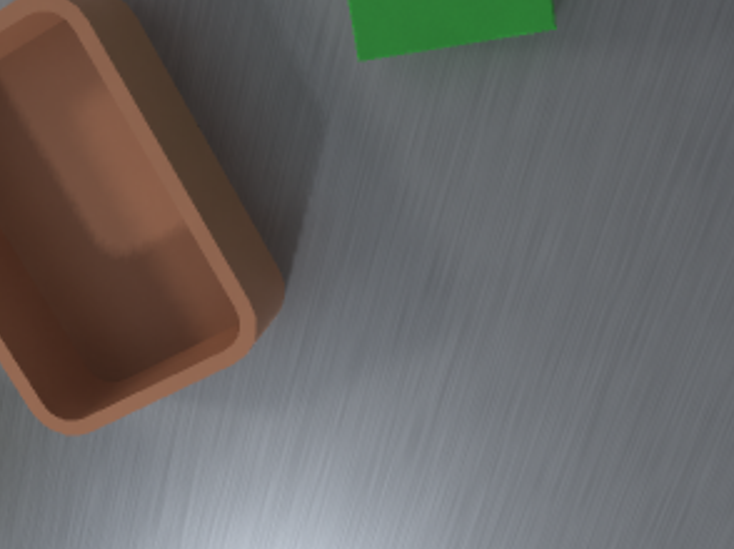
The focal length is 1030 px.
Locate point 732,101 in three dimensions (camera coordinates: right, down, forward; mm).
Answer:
(110, -52, 309)

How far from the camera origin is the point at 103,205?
0.348m

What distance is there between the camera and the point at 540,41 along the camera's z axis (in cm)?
31.4

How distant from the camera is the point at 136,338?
360 mm

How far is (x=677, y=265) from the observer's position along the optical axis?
0.325m

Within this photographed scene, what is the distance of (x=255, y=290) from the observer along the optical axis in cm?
32.1

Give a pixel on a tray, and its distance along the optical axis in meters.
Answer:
[73,208], 0.350 meters

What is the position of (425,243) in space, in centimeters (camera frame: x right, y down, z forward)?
(1.9, -1.0, 33.7)

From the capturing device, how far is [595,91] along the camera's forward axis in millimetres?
315

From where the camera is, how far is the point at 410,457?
358 mm

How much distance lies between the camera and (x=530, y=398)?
1.133ft

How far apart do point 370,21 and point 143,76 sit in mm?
83
